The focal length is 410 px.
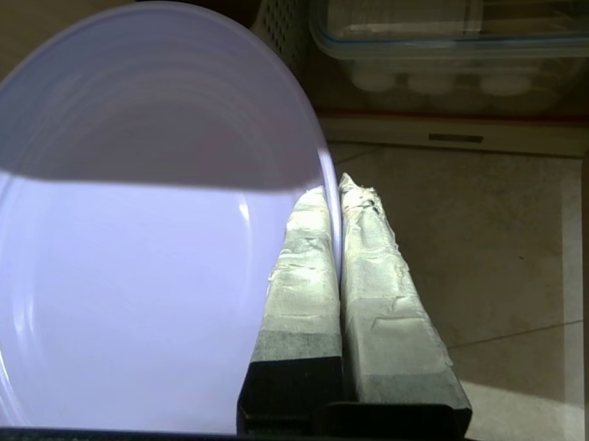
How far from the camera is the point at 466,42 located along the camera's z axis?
363mm

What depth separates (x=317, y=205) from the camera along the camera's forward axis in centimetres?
11.4

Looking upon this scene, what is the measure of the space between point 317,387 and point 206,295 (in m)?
0.101

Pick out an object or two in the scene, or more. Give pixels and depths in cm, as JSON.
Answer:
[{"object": "dish", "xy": [114, 243], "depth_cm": 18.1}, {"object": "tiled floor", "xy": [503, 255], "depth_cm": 60.7}]

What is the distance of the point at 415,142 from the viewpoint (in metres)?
0.611

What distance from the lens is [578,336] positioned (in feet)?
1.843

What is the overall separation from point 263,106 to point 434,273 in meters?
0.553

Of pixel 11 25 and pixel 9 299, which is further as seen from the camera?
pixel 11 25

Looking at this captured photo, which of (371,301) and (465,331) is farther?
(465,331)

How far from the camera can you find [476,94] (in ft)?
1.637

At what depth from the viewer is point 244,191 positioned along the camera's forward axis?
0.160 meters

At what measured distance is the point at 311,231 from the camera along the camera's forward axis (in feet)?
0.344

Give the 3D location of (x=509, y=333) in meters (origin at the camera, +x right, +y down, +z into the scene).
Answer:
(0.317, 0.167, 0.592)

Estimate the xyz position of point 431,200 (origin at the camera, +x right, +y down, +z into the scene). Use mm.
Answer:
(220, -32, 649)

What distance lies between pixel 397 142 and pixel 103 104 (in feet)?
1.663

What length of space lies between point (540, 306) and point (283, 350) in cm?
62.9

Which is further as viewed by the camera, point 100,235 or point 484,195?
point 484,195

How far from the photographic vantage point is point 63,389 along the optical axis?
0.565 ft
